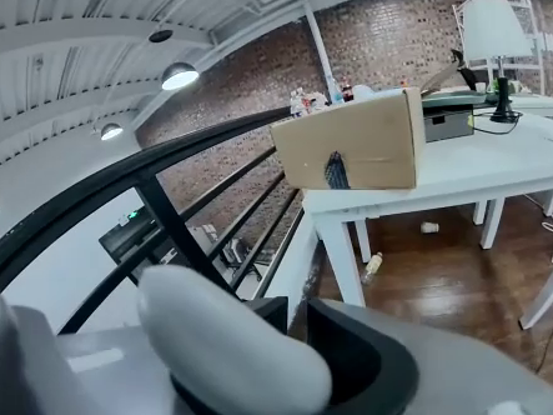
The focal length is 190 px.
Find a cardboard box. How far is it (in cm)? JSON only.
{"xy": [378, 135], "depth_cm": 24.0}
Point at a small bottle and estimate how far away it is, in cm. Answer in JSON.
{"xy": [376, 260], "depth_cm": 102.5}
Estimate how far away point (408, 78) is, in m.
2.27
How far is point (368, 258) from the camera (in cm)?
106.3
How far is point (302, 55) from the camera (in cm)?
252.6
